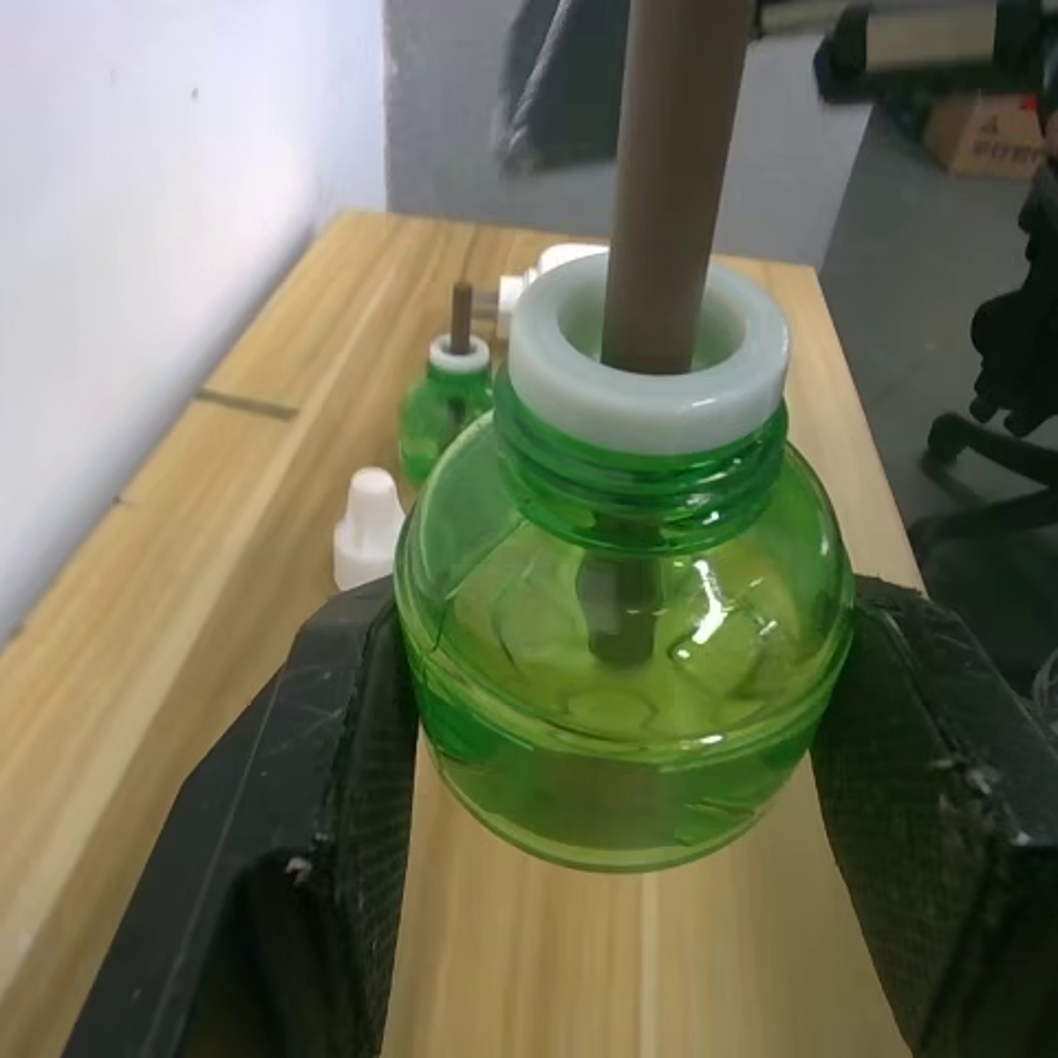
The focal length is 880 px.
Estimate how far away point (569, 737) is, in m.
0.07
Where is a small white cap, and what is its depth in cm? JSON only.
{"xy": [364, 538], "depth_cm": 26.7}
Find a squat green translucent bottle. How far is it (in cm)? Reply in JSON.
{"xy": [624, 574], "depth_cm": 6.9}
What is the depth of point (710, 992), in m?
0.20
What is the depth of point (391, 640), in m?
0.08
